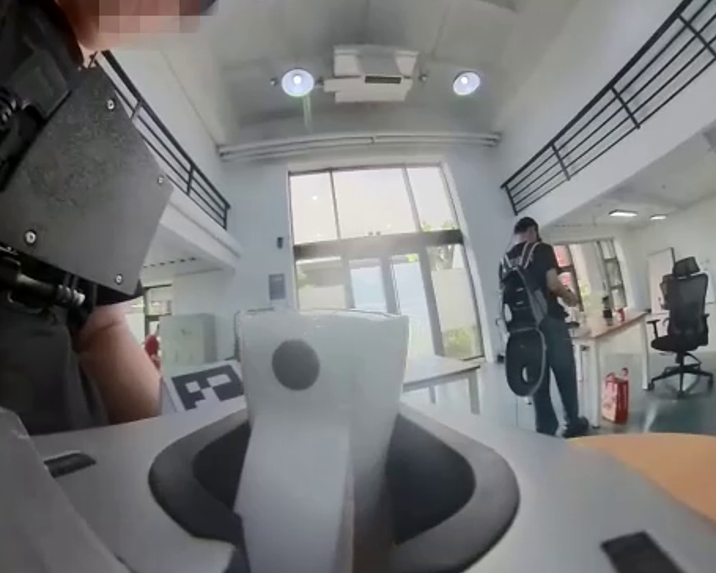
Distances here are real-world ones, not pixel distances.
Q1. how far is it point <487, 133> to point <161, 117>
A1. approx 8.19 m

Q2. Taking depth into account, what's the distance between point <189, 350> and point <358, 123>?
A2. The distance is about 6.87 m.

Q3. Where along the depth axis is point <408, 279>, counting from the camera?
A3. Point <408, 279> sits about 5.95 m away.

